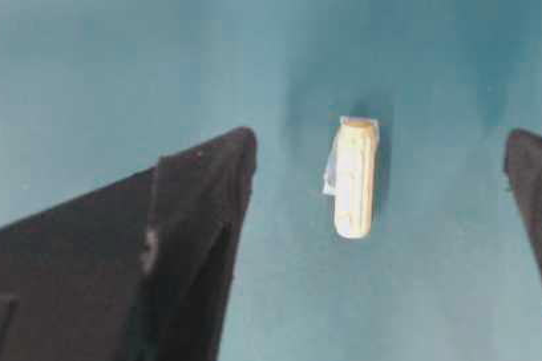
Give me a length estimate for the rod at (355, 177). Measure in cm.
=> 2.2 centimetres
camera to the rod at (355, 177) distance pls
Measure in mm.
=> 153 millimetres
